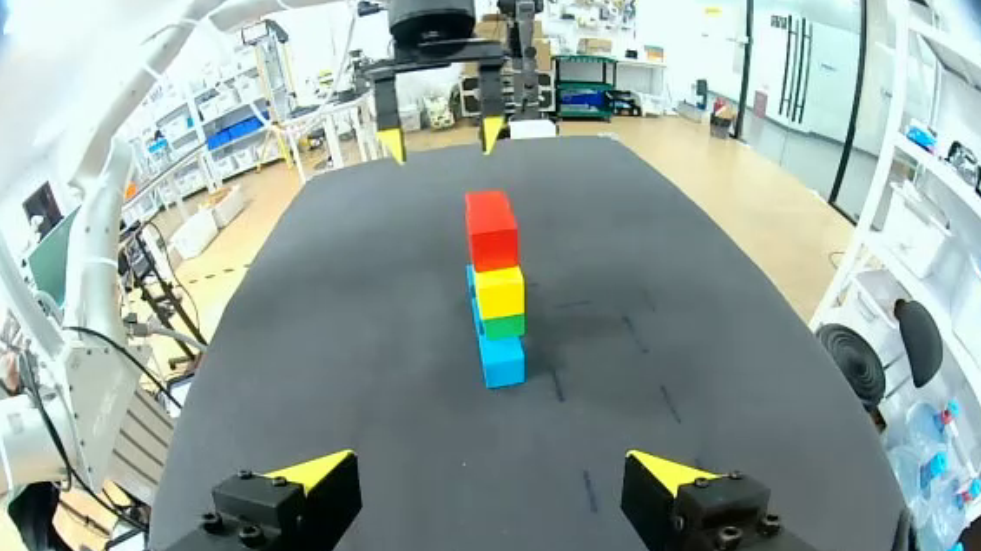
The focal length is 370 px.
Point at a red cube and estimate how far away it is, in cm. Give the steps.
Location: (490, 223)
Edge pixels: (468, 233), (516, 226)
Span in pixels = sqrt((516 - 468)^2 + (233 - 226)^2) = 49 px
True span: about 3.0 cm
Depth = focal length * true span / span in pixels = 370 * 3.0 / 49 = 22.7 cm
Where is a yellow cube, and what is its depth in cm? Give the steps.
Location: (499, 287)
Edge pixels: (496, 269), (505, 317)
Span in pixels = sqrt((505 - 496)^2 + (317 - 269)^2) = 49 px
True span: about 3.3 cm
Depth = focal length * true span / span in pixels = 370 * 3.3 / 49 = 24.9 cm
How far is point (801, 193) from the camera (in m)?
2.316
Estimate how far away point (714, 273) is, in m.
0.367
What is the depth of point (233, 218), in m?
2.419
